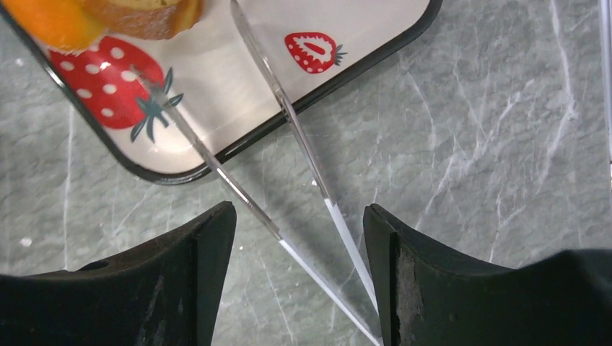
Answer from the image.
To push the orange loaf @ (x=147, y=19) off the farther of the photo's left and right edges, which side of it do I poke, right or left?
Answer: Left
When listing objects in order starting from the image's left edge, does the orange loaf @ (x=147, y=19) come after or before the gripper?
Answer: Before
